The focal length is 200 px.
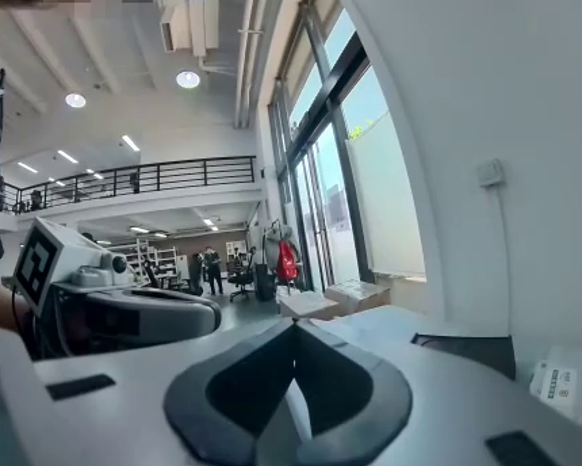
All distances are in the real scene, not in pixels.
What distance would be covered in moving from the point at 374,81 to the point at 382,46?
1.900 ft

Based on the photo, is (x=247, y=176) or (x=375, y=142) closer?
(x=375, y=142)

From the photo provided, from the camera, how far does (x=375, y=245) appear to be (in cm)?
174.7

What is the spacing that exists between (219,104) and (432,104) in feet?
18.412

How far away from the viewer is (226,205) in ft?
16.376

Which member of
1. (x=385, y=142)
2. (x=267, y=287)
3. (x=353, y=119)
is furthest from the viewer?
(x=267, y=287)

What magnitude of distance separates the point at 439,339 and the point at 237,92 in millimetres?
5184

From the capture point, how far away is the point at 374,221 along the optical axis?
171.9 cm

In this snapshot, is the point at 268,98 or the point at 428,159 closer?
the point at 428,159

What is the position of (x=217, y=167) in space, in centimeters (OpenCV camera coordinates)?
(-186.0, -163.5, 483.7)

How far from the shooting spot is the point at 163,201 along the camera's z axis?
4.521 m

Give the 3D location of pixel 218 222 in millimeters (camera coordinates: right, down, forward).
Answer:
(-2047, -279, 5613)

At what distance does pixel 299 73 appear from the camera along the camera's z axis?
2.976 m

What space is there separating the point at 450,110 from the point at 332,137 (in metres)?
1.634

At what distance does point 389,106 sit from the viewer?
0.911 m

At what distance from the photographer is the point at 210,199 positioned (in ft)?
15.655

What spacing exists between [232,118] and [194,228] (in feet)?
10.657

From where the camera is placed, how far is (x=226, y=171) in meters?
4.866

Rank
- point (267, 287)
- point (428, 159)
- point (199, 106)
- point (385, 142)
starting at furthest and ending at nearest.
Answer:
1. point (199, 106)
2. point (267, 287)
3. point (385, 142)
4. point (428, 159)

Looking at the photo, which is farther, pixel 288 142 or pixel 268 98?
pixel 268 98

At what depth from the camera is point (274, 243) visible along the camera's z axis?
331.2 cm

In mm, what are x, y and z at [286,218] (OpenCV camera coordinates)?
(-98, -291, 4161)

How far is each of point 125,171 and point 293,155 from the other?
173.79 inches
